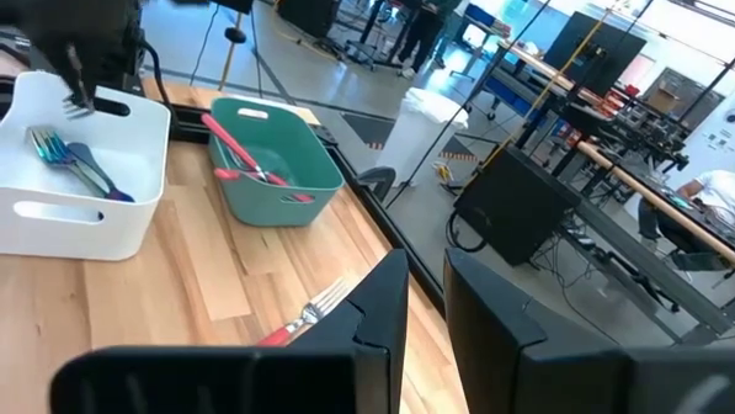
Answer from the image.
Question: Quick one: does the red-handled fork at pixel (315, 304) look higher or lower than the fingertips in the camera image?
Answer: lower

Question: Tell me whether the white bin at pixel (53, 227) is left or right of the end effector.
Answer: left

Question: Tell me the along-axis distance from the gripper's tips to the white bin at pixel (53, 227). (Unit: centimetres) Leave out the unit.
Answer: 21

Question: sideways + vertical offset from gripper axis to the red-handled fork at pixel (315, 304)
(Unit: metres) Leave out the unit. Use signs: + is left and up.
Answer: [0.10, -0.22]

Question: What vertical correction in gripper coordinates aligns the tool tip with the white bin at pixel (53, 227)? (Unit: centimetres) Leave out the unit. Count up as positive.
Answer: -9

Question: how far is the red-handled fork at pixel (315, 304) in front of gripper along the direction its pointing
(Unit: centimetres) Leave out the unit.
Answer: 29

